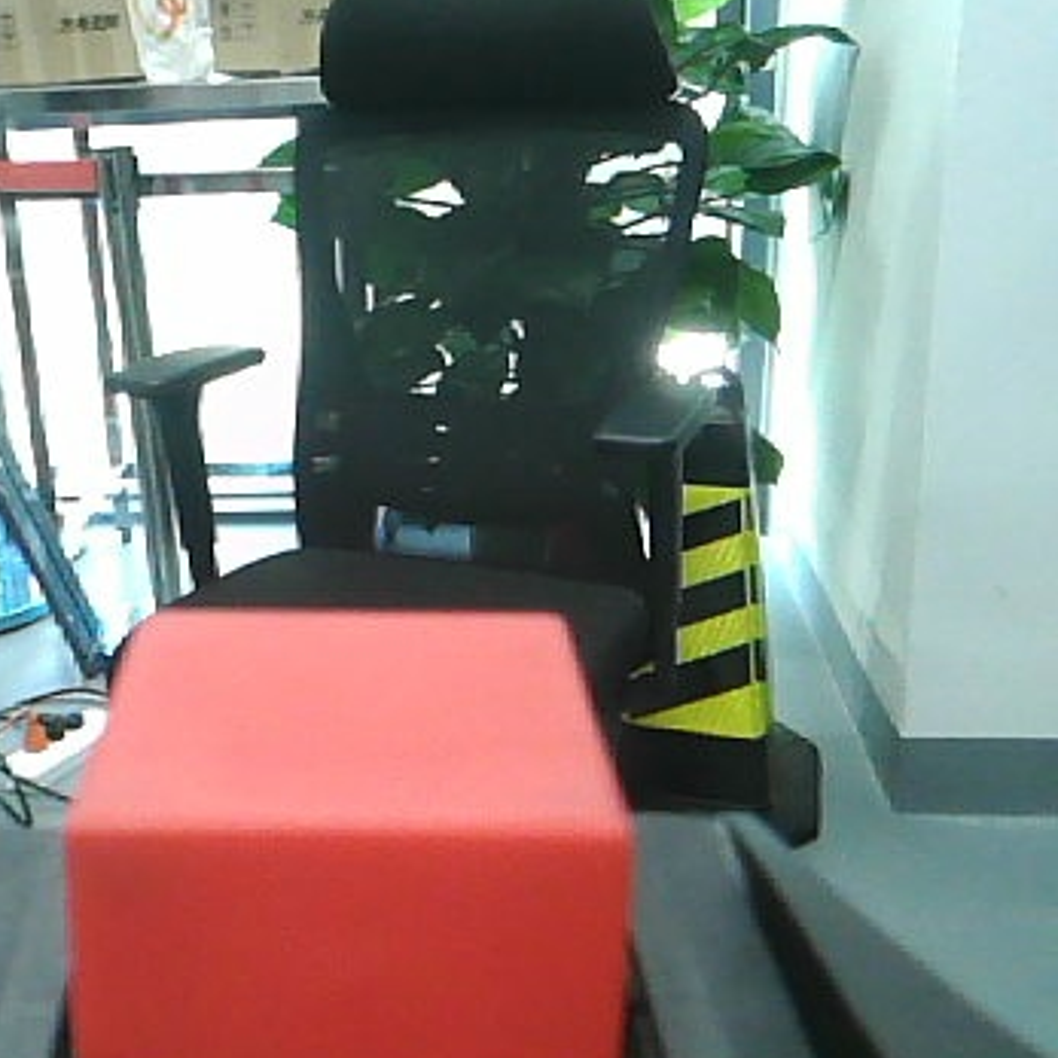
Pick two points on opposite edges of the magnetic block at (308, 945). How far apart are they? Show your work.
Actual size ~ 3.0 cm
Endpoints: (70, 943), (631, 949)
Apparent size = sqrt((631 - 70)**2 + (949 - 943)**2) = 561 px
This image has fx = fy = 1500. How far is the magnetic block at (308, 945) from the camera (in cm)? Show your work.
Depth = focal length * actual size / apparent size = 1500 * 3.0 / 561 = 8.0 cm
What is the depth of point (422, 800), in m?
0.079
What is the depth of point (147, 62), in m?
2.325
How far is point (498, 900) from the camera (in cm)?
7.9
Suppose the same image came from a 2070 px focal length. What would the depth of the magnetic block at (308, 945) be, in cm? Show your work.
Depth = focal length * actual size / apparent size = 2070 * 3.0 / 561 = 11.1 cm
